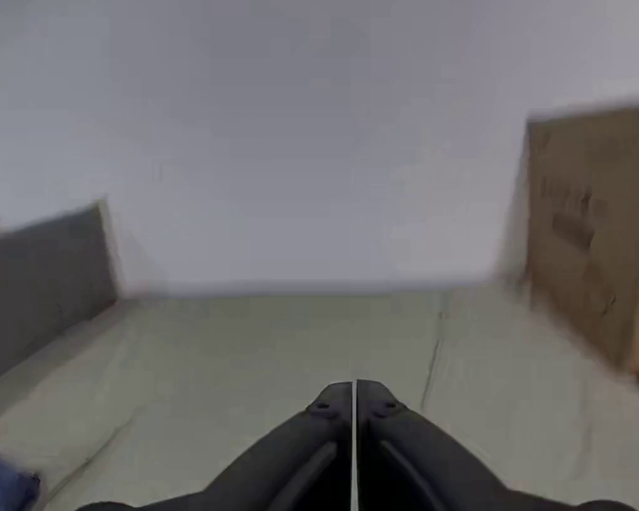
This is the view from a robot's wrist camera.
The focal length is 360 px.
| the spot at pixel (463,369) distance from lens | 648 mm |
| the spot at pixel (289,112) distance from lens | 1035 mm |
| the spot at pixel (87,303) distance from lens | 1107 mm |
| the spot at pixel (380,303) distance from lens | 1017 mm |
| the spot at pixel (309,365) distance from lens | 739 mm |
